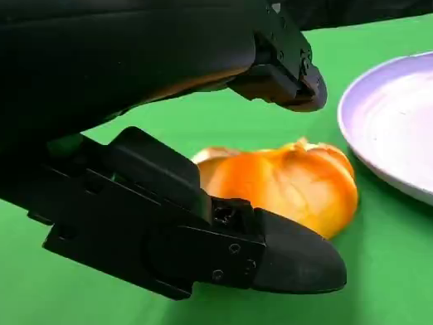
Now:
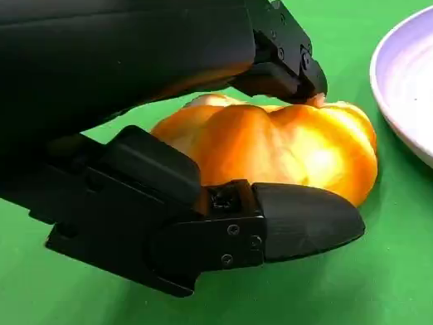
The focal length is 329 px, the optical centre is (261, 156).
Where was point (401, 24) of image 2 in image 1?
[355, 82]
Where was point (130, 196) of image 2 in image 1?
on the gripper
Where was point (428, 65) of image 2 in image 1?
[380, 112]
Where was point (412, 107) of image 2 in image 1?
[373, 145]
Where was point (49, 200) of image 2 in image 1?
on the gripper
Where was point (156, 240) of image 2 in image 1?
on the gripper
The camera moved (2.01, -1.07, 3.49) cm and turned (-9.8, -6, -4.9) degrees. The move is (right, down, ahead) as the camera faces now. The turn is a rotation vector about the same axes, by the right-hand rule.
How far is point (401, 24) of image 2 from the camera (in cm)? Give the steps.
Same point in image 1: (355, 82)
Lens distortion: small
With the camera's turn undone = (355, 82) rotated by (9.8, 6, 4.9) degrees = (409, 27)
Disparity in x = 409 - 401 = 8 px, too small to triangulate
Estimated depth ≈ 20.3 cm
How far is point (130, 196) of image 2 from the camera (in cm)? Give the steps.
Same point in image 1: it moves with the camera, so can't triangulate
Estimated depth ≈ 7.6 cm
